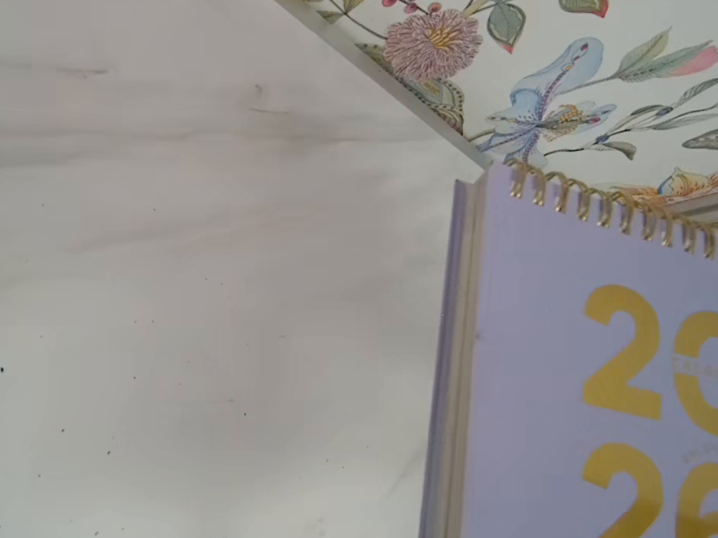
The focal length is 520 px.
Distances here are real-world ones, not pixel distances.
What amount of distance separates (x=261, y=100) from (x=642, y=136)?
0.477 m

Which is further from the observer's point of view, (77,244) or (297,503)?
(297,503)

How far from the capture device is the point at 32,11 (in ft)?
0.740

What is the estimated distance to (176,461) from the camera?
0.803 ft

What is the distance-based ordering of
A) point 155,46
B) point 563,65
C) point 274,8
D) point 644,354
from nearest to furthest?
1. point 644,354
2. point 155,46
3. point 274,8
4. point 563,65

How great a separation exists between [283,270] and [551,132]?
421mm

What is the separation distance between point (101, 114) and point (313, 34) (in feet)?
0.703

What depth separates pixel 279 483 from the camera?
0.299m

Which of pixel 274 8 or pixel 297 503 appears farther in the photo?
pixel 274 8

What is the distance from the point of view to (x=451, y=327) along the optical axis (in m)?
0.165

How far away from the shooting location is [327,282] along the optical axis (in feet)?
1.216

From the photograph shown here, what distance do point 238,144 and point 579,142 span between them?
1.524 feet

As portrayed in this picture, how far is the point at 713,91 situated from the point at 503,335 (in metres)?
0.544

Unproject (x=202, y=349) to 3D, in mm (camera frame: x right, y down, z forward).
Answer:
(-86, 41, 271)

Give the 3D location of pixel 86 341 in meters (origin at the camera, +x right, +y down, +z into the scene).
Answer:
(-0.126, 0.031, 0.218)

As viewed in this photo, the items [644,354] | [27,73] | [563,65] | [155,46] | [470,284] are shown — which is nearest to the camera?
[470,284]

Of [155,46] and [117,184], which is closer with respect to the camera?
[117,184]

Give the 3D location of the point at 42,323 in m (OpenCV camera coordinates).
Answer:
(-0.139, 0.022, 0.202)

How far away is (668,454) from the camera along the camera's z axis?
188mm

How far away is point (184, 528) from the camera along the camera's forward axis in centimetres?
24.2

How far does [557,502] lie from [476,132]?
51.9 centimetres

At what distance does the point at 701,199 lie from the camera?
795 mm

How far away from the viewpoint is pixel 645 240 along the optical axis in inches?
7.78
